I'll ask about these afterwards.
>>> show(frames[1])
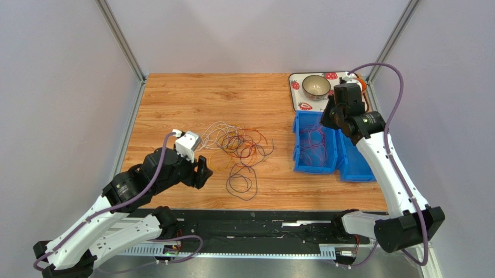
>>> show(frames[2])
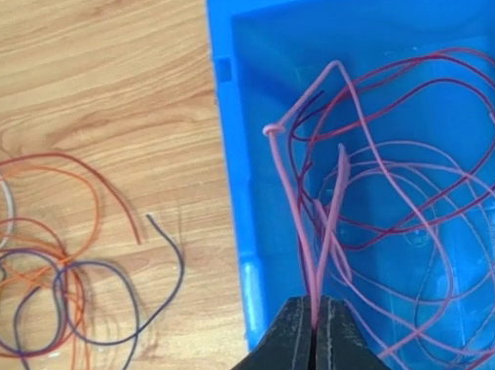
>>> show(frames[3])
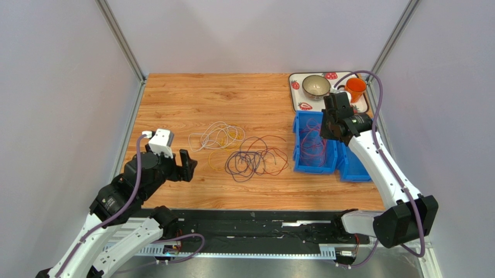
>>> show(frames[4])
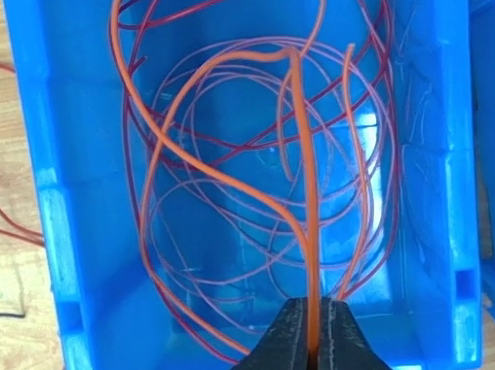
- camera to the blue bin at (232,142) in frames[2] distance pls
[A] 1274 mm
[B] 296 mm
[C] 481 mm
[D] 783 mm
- B
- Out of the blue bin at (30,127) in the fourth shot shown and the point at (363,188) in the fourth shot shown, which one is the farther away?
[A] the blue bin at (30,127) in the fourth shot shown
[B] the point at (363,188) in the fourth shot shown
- B
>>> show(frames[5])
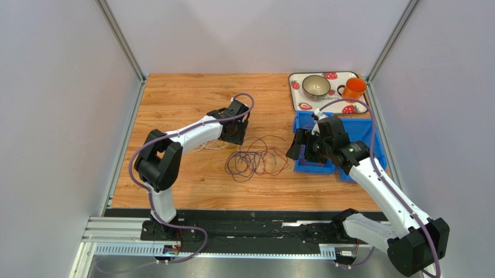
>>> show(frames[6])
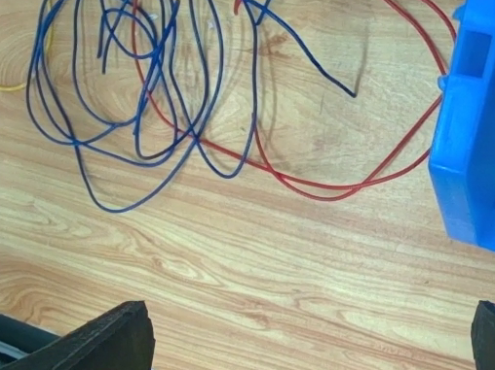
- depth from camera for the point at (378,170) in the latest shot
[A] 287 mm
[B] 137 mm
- A
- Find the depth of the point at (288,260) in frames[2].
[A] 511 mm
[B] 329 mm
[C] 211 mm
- B
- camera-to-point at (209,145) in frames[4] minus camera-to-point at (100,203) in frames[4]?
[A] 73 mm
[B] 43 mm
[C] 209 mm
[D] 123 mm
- A
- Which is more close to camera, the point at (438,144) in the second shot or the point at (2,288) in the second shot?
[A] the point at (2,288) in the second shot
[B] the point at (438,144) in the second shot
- B
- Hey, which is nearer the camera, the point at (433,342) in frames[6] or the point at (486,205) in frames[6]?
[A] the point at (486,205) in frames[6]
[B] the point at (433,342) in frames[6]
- A
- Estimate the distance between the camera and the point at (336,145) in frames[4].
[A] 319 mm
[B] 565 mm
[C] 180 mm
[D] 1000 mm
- A
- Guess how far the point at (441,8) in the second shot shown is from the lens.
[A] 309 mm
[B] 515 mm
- A
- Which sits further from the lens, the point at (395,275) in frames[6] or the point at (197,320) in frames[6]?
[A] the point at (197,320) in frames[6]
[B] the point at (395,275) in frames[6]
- A
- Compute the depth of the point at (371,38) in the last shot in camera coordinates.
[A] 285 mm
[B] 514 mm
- A
